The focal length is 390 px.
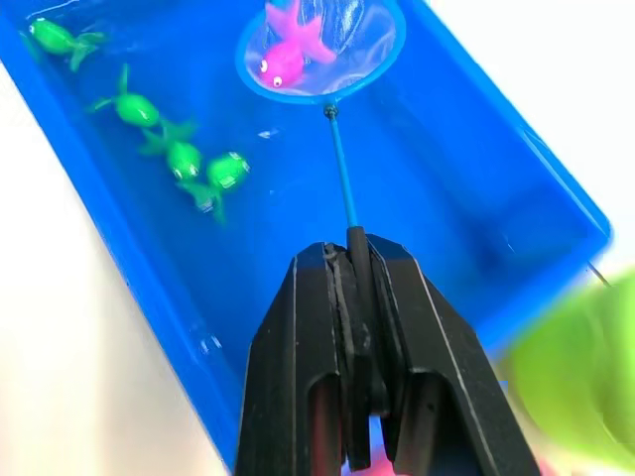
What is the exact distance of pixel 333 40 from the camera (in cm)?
17.0

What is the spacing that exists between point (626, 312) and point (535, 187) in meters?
0.069

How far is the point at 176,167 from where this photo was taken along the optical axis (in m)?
0.199

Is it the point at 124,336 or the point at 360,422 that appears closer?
the point at 360,422

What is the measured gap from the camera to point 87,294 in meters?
0.186

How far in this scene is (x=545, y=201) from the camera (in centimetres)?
19.1

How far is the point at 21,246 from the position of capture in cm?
18.8

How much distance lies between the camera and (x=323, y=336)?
60mm

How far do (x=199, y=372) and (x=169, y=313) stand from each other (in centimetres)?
2.5

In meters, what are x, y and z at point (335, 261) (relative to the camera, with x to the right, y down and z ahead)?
(0.004, 0.005, 0.080)

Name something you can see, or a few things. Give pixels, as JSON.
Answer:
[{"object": "net", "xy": [359, 39]}]

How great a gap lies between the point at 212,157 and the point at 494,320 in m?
0.161

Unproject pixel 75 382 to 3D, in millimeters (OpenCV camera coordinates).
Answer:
(-111, 68, 175)

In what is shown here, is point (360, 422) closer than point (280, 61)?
Yes

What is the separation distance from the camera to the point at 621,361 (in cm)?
14.4

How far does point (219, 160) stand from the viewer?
0.670ft

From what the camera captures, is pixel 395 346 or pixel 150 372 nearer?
pixel 395 346

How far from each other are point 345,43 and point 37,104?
0.450 feet
